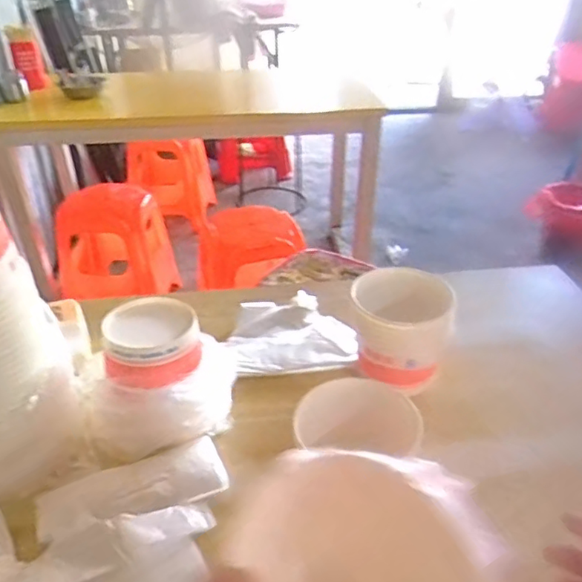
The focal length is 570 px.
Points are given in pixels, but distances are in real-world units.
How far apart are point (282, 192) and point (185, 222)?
598 mm

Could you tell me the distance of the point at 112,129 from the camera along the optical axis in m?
2.302

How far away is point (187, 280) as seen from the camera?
2.283 metres

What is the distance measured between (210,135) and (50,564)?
1930 millimetres

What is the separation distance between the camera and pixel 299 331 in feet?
2.520

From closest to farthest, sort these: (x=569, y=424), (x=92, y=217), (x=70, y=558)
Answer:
(x=70, y=558) → (x=569, y=424) → (x=92, y=217)

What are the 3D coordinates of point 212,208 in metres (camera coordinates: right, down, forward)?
(-0.364, -0.381, 2.669)

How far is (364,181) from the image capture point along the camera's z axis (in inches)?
73.41

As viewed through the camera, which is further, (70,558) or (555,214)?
(555,214)

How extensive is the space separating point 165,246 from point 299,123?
674 mm

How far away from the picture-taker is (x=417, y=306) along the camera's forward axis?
696 millimetres

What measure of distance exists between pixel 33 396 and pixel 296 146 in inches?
95.71

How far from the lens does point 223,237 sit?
1.719m

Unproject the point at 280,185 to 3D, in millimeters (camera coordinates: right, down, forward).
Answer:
(-55, -538, 2917)

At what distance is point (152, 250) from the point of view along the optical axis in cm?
202.4

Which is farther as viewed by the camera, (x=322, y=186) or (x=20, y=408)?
(x=322, y=186)

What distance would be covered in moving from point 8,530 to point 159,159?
6.700ft

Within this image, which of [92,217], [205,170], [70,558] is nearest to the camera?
[70,558]

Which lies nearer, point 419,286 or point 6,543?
point 6,543

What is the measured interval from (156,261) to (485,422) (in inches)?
63.17

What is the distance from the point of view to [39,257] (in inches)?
74.58

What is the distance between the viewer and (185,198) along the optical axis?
2485mm

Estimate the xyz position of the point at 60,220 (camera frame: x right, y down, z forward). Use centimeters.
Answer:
(-80.2, -24.7, 199.8)
